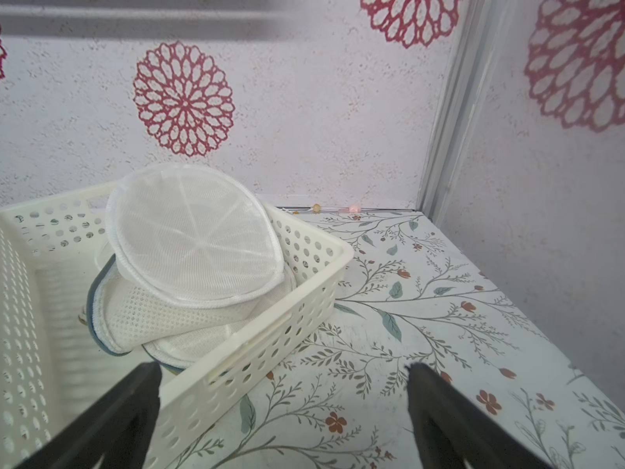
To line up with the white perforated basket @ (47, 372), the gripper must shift left.
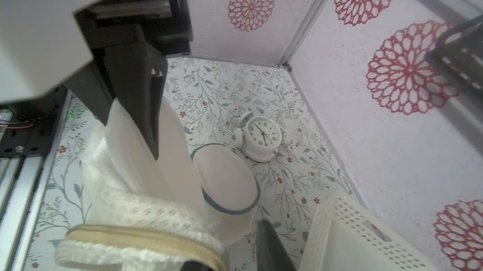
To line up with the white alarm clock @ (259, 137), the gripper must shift right.
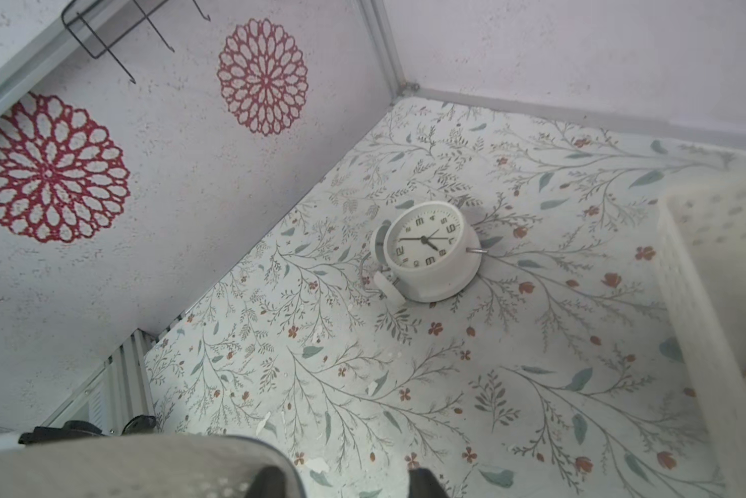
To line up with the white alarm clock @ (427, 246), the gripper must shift right.
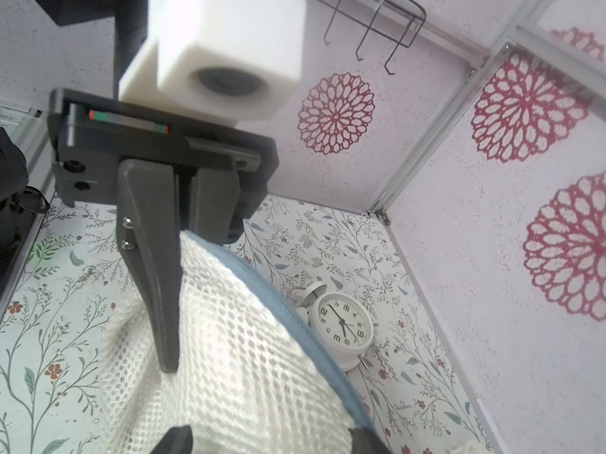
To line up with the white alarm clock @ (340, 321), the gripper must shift right.
